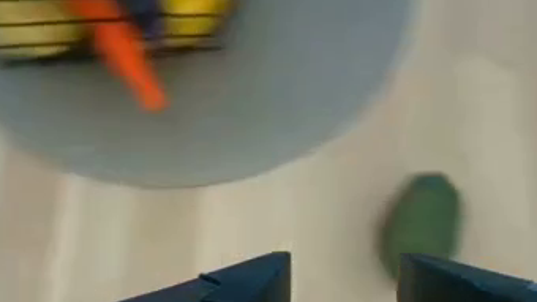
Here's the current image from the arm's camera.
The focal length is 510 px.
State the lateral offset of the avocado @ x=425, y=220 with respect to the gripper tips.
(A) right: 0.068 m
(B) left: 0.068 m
A
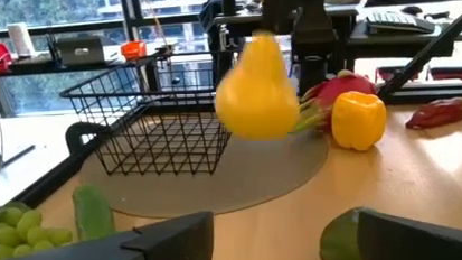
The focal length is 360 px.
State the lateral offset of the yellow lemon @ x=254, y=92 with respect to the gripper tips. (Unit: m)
left: 0.011 m
